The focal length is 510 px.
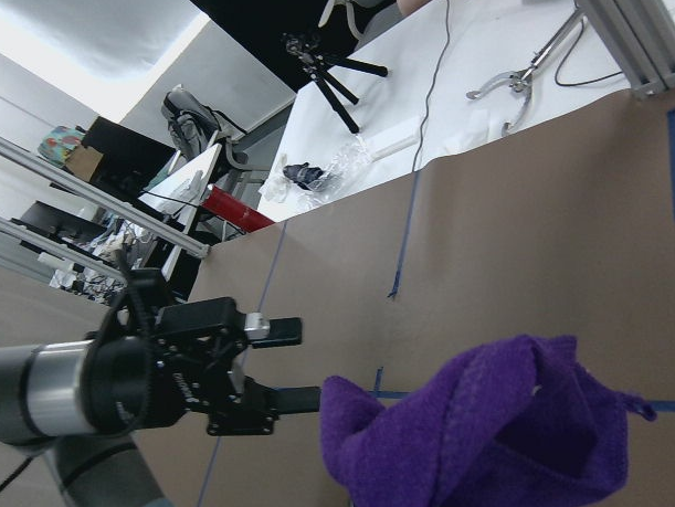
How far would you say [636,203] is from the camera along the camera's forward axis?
57.4 centimetres

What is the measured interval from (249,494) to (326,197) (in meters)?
0.708

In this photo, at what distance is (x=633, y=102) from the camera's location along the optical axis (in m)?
0.632

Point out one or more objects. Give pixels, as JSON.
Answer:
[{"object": "towel", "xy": [483, 440]}]

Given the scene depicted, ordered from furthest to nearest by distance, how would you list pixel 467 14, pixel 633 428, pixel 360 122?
pixel 360 122, pixel 467 14, pixel 633 428

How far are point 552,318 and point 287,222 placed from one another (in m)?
0.725

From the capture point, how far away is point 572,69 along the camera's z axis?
0.880 m

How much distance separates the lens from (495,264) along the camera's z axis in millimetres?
687

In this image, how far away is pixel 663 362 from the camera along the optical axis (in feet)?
1.587

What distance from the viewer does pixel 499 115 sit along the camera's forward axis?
3.169 ft

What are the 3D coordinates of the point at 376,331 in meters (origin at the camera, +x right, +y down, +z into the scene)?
(0.061, 0.124, 0.805)

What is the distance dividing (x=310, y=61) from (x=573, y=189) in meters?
0.845

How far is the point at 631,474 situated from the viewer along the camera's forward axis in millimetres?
463

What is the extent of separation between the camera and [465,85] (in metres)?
1.090

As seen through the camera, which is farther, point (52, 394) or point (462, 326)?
point (462, 326)

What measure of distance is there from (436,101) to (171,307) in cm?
89.1

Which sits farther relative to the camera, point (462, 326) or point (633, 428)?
point (462, 326)

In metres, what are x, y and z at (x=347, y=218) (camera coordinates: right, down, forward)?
(0.020, -0.070, 1.014)
